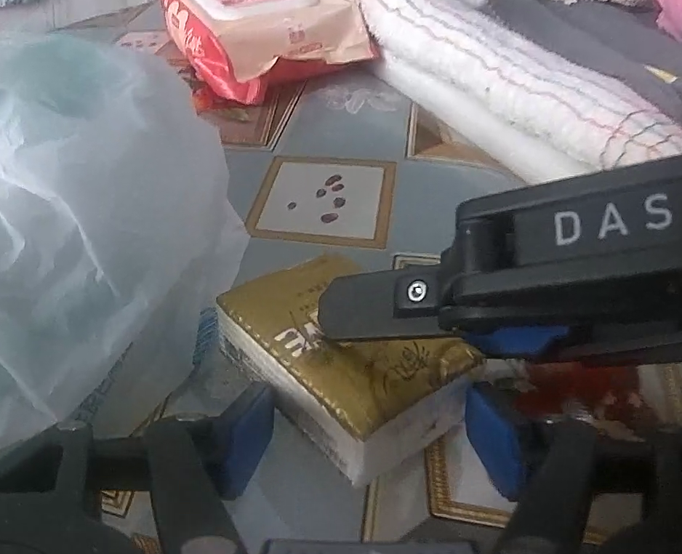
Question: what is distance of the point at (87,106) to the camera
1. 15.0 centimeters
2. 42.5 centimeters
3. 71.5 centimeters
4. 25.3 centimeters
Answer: 1

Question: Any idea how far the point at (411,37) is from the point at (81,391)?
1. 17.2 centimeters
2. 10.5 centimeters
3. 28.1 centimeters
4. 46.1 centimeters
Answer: 3

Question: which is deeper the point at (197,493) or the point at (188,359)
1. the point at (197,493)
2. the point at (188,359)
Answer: 2

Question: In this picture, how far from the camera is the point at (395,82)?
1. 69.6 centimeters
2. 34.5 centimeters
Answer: 2

